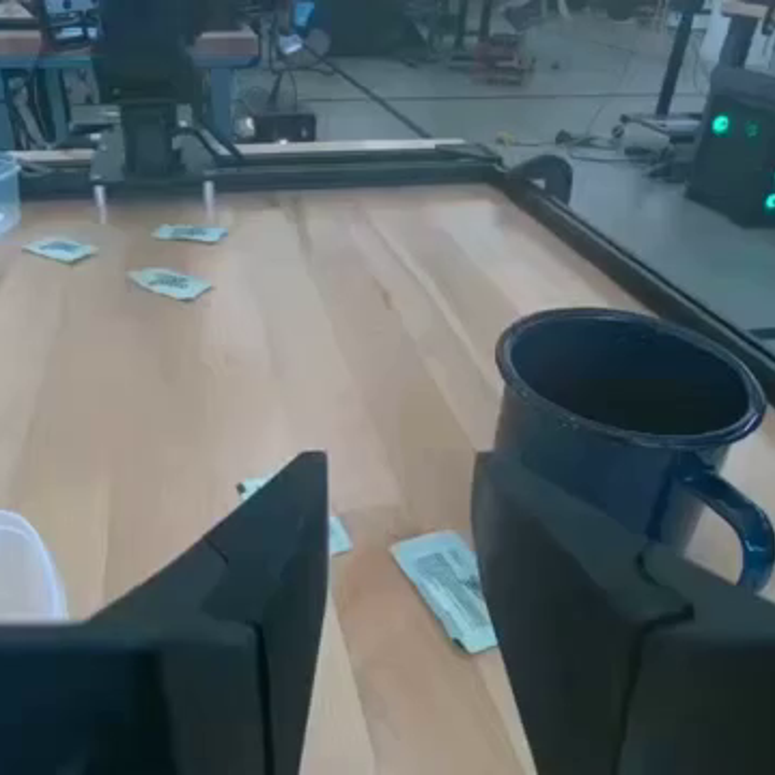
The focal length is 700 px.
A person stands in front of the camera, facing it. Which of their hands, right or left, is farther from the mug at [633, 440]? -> right
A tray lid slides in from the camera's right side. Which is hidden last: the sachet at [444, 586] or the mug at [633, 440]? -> the sachet
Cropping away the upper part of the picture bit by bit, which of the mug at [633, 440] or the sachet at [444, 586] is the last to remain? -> the sachet
